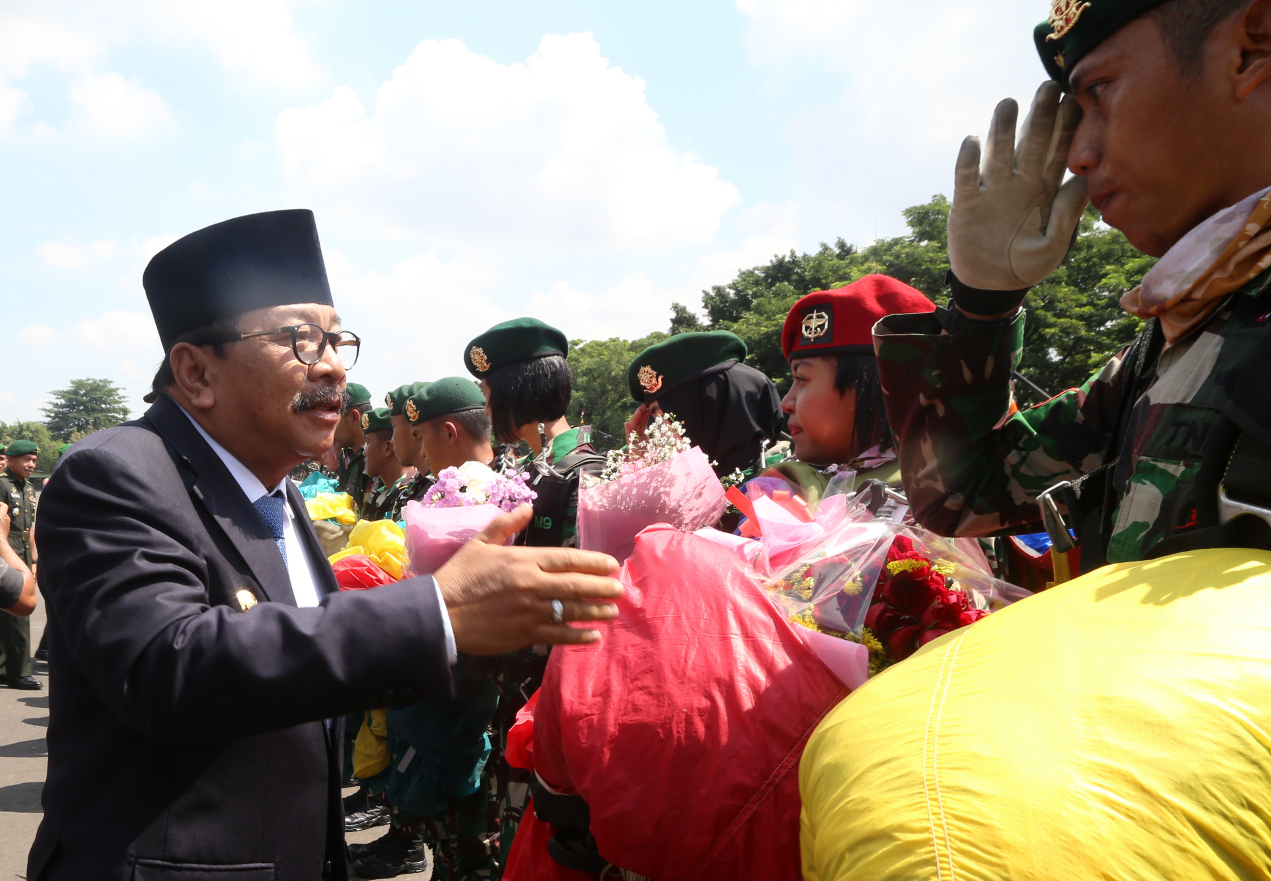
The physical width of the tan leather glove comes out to 13.0 cm.
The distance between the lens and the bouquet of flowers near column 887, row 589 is 115.8 cm.
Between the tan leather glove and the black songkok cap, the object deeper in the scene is the black songkok cap.
